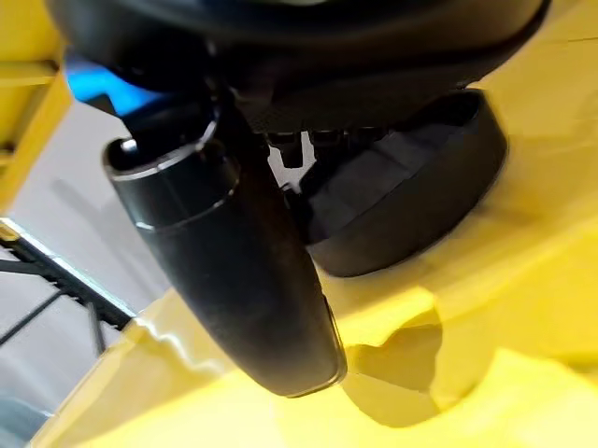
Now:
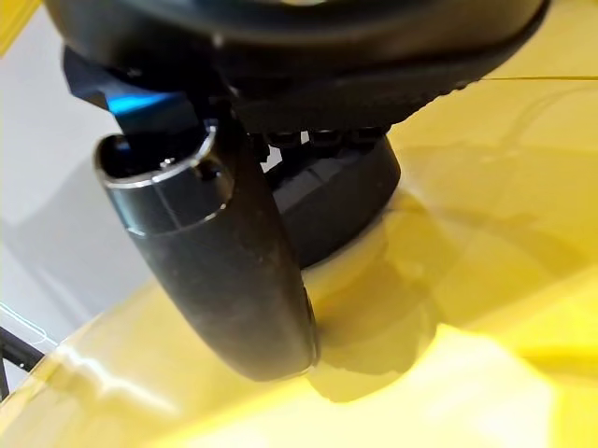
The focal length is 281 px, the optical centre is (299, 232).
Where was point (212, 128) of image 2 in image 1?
on the gripper
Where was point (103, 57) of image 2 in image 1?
on the gripper
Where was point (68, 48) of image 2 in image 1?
on the gripper
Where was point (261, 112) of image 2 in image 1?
on the gripper
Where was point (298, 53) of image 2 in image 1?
on the gripper
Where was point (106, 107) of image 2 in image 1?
on the gripper
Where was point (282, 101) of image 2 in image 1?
on the gripper
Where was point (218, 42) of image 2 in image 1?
on the gripper
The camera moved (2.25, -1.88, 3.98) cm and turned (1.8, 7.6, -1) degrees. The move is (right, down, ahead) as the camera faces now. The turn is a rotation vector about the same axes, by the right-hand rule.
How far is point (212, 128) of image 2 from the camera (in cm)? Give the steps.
Match in image 1: it moves with the camera, so can't triangulate
Depth ≈ 5.4 cm
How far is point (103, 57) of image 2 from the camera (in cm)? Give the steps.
Match in image 1: it moves with the camera, so can't triangulate
Depth ≈ 5.0 cm
